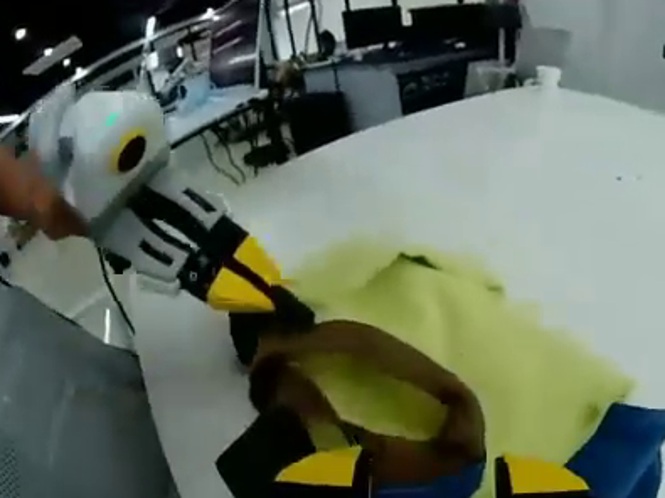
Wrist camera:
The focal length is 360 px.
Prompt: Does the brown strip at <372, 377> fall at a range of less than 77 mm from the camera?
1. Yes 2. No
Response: 2.

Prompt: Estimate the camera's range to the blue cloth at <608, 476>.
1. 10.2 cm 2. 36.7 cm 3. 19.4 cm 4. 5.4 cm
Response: 1.

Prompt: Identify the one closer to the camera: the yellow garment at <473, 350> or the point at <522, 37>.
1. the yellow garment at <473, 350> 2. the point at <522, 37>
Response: 1.

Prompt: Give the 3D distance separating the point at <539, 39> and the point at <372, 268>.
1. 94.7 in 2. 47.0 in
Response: 1.

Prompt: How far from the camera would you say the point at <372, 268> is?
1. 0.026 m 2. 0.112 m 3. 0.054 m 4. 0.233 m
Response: 4.

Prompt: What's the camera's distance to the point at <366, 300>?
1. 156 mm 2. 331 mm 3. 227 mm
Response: 3.

